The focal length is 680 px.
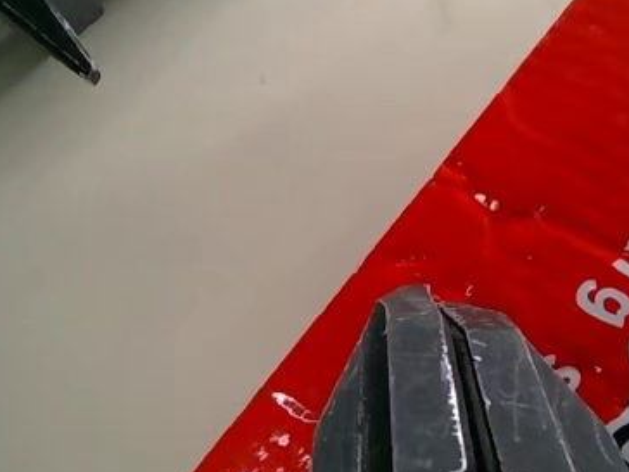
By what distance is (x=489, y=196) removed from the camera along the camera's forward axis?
12.1 centimetres

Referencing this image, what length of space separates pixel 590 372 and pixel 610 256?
0.063 feet

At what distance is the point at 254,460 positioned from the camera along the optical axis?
113mm

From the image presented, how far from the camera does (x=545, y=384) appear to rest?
2.79 inches

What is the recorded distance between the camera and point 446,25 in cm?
22.0

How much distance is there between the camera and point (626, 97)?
0.12 metres

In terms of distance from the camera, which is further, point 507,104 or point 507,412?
point 507,104

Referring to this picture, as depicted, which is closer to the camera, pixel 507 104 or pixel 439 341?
pixel 439 341

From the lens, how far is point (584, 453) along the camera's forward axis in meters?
0.06

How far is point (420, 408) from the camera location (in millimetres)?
66

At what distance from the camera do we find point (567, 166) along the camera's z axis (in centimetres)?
11.8

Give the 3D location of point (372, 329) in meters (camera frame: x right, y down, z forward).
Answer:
(0.007, 0.012, 0.085)

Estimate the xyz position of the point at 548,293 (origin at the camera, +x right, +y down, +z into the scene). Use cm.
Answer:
(3.8, 0.9, 10.8)

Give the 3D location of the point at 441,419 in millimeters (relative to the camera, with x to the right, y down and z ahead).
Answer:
(12, 18, 65)

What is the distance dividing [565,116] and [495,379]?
6.9cm

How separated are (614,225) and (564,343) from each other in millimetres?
22

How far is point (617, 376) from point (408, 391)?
5.1 cm

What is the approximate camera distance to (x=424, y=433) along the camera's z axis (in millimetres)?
63

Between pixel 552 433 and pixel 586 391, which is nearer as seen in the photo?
pixel 552 433

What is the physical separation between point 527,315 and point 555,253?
12 millimetres
